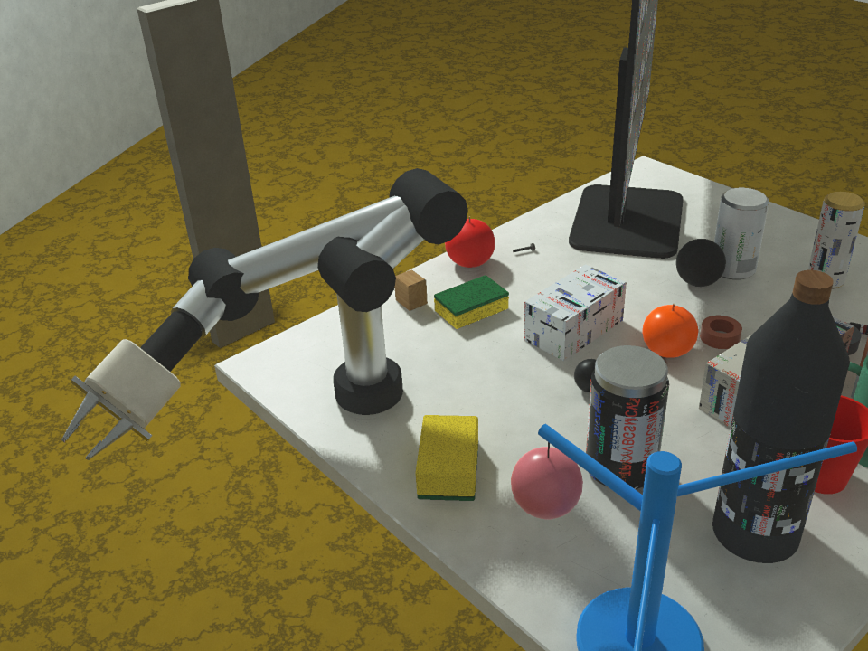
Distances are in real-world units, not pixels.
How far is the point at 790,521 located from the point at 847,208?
1.786ft

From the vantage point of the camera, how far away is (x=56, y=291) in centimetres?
294.1

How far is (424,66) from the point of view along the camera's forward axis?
4539mm

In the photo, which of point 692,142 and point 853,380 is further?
point 692,142

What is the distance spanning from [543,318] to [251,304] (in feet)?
1.24

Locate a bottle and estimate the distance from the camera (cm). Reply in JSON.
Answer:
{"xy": [781, 423], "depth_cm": 81.6}

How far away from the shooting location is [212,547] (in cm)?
202.7

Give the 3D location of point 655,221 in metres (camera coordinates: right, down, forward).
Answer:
(0.361, -0.169, 1.481)

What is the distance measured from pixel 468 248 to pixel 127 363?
1.811 ft

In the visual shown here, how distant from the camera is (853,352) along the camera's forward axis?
46.87 inches

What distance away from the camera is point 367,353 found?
1096 mm

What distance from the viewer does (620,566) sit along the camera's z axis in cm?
92.3

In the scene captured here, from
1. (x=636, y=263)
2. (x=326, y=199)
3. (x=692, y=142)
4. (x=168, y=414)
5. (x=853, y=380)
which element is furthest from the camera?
(x=692, y=142)

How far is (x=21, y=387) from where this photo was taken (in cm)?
253.4

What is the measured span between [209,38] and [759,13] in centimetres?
378.9

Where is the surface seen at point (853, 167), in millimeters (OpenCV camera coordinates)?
(1581, -594, 3424)

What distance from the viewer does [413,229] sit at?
1041mm

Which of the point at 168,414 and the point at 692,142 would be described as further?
the point at 692,142

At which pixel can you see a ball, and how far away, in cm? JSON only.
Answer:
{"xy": [701, 262], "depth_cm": 129.2}
